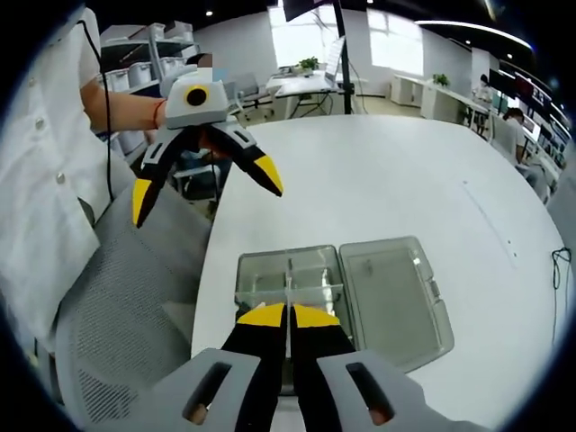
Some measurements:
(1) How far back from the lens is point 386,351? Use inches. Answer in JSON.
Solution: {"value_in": 5.5}
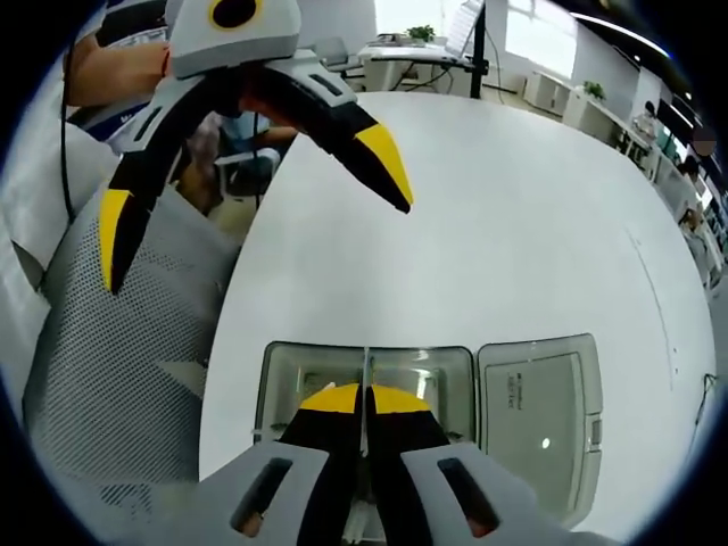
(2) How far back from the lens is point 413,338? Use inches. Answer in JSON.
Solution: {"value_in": 6.7}
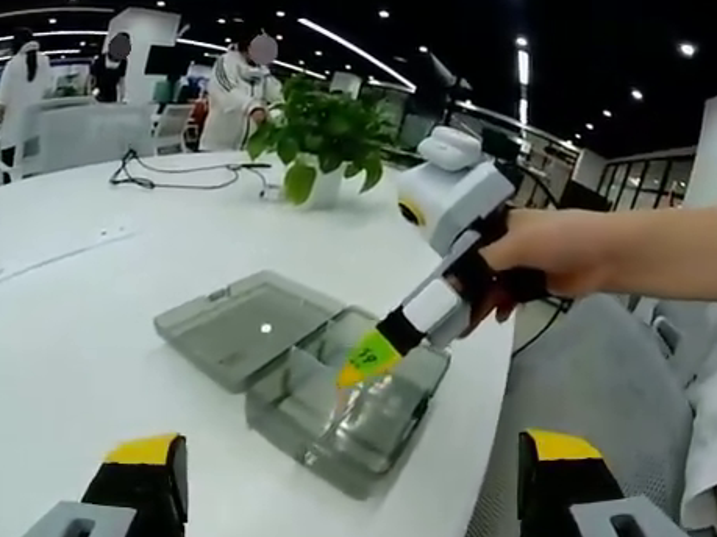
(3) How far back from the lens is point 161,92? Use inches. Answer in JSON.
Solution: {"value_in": 112.5}
